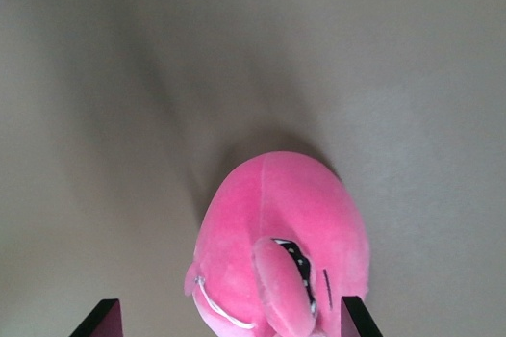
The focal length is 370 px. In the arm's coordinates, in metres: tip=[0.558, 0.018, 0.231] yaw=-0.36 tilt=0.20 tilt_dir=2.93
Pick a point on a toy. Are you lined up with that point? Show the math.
Toy: at (283, 248)
Going straight down, the gripper lands at: (258, 251)
Offset right in the image ≈ 0.015 m
Offset up in the image ≈ 0.000 m
Image right, in the arm's axes = (cos(yaw), sin(yaw)) = (cos(-0.36), sin(-0.36)) = (0.936, -0.352)
Image up, in the arm's axes = (-sin(yaw), cos(yaw)) = (0.352, 0.936)
Move = offset right * image right + offset up * image up = 0.015 * (0.936, -0.352) + 0.000 * (0.352, 0.936) = (0.014, -0.005) m
Goal = tip + move = (0.558, 0.018) + (0.014, -0.005) = (0.572, 0.013) m
Distance to move = sqrt(0.014^2 + (-0.005)^2) = 0.015 m
Lined up (within 0.02 m)? 0.015 < 0.02, so yes
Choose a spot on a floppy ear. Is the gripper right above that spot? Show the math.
Floppy ear: at (283, 294)
Going straight down, the gripper lands at: (258, 251)
Offset right in the image ≈ 0.017 m
Offset up in the image ≈ -0.018 m
Image right, in the arm's axes = (cos(yaw), sin(yaw)) = (cos(-0.36), sin(-0.36)) = (0.936, -0.352)
Image up, in the arm's axes = (-sin(yaw), cos(yaw)) = (0.352, 0.936)
Move = offset right * image right + offset up * image up = 0.017 * (0.936, -0.352) + (-0.018) * (0.352, 0.936) = (0.010, -0.023) m
Goal = tip + move = (0.558, 0.018) + (0.010, -0.023) = (0.568, -0.005) m
Distance to move = sqrt(0.010^2 + (-0.023)^2) = 0.025 m
Lined up (within 0.02 m)? 0.025 >= 0.02, so no
